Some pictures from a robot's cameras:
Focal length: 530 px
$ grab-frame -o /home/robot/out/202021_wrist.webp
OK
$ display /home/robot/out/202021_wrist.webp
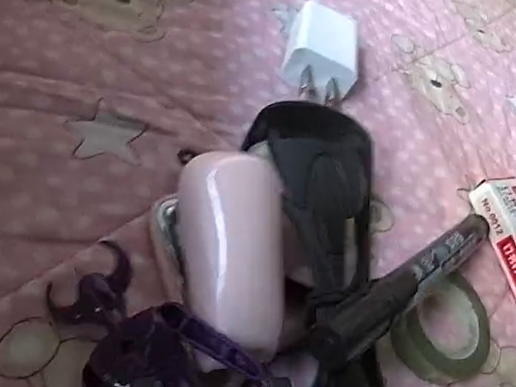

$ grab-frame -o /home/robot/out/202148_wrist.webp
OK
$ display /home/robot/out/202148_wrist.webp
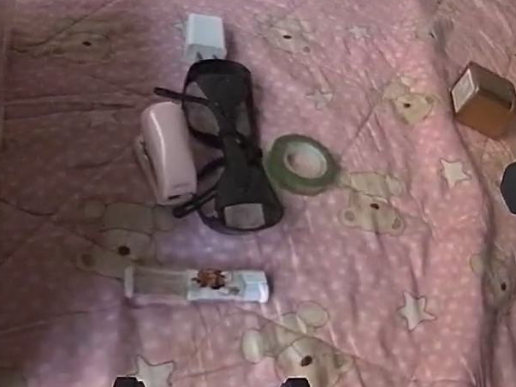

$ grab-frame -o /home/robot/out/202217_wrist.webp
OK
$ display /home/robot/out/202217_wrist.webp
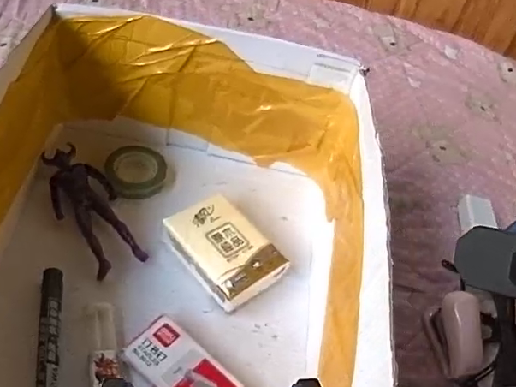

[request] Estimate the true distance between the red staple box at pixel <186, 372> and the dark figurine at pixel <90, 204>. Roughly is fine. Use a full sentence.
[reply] Going straight from the red staple box at pixel <186, 372> to the dark figurine at pixel <90, 204> covers 0.14 m.
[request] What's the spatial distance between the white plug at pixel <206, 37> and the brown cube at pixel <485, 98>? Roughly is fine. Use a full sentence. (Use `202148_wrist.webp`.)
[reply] As the crow flies, the white plug at pixel <206, 37> to the brown cube at pixel <485, 98> is 0.25 m.
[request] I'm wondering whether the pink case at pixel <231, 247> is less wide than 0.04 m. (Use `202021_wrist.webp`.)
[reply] Yep.
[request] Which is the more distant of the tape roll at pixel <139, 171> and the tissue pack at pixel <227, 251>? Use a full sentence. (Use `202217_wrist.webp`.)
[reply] Of the two, the tape roll at pixel <139, 171> and the tissue pack at pixel <227, 251>, the farther is the tape roll.
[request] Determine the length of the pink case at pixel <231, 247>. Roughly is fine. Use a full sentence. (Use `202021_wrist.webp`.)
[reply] The estimated length of the pink case at pixel <231, 247> is 0.05 m.
